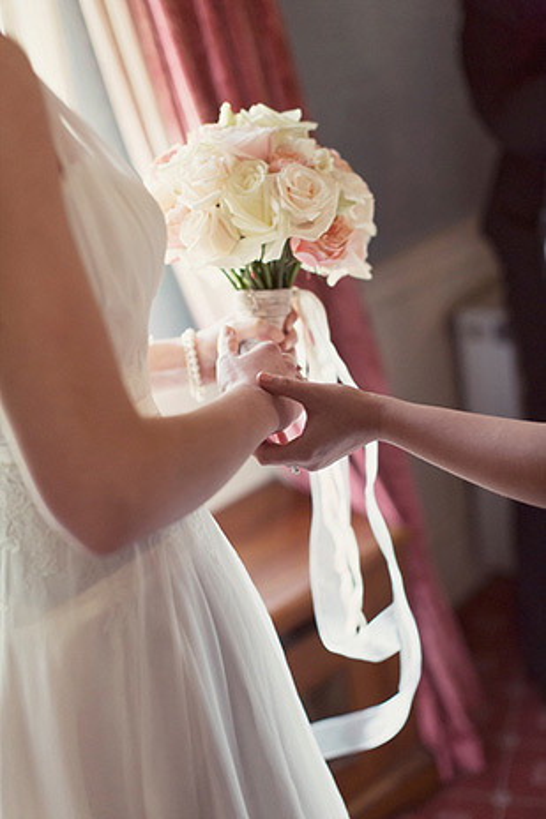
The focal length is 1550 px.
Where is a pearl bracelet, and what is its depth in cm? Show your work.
Location: (193, 364)
Edges: (188, 329), (198, 399)
Span in pixels = sqrt((198 - 188)^2 + (399 - 329)^2) = 71 px
Actual span ≈ 7.3 cm
Distance = focal length * actual span / span in pixels = 1550 * 7.3 / 71 = 159.4 cm
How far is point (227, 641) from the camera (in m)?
1.415
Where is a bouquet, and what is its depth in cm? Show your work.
Location: (262, 202)
Edges: (152, 168), (371, 235)
Span in pixels = sqrt((371 - 152)^2 + (235 - 168)^2) = 229 px
Actual span ≈ 21.8 cm
Distance = focal length * actual span / span in pixels = 1550 * 21.8 / 229 = 147.6 cm
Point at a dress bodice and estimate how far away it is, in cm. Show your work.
Location: (112, 237)
Edges: (45, 89), (147, 392)
Span in pixels = sqrt((147 - 45)^2 + (392 - 89)^2) = 320 px
Actual span ≈ 27.4 cm
Distance = focal length * actual span / span in pixels = 1550 * 27.4 / 320 = 132.7 cm
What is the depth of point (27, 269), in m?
1.165
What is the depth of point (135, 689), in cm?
137.3
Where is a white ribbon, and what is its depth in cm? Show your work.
Location: (345, 569)
Edges: (310, 293), (377, 745)
Span in pixels = sqrt((377 - 310)^2 + (745 - 293)^2) = 457 px
Actual span ≈ 48.5 cm
Distance = focal length * actual span / span in pixels = 1550 * 48.5 / 457 = 164.5 cm
